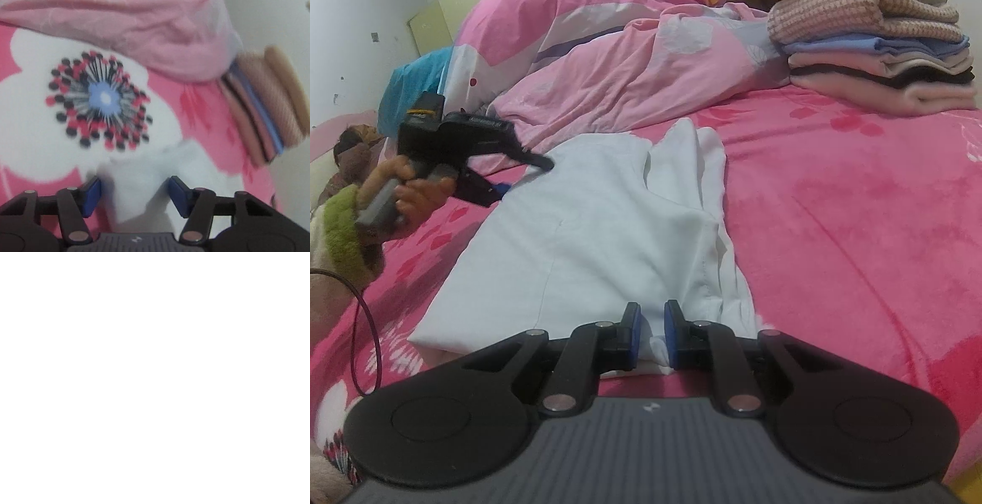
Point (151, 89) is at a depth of two hundred seventy-eight millimetres.
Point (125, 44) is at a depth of two hundred fifty-one millimetres.
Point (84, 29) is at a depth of one hundred ninety-nine millimetres.
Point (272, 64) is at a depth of four hundred sixteen millimetres.
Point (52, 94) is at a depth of one hundred sixty millimetres.
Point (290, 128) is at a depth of three hundred ninety-three millimetres.
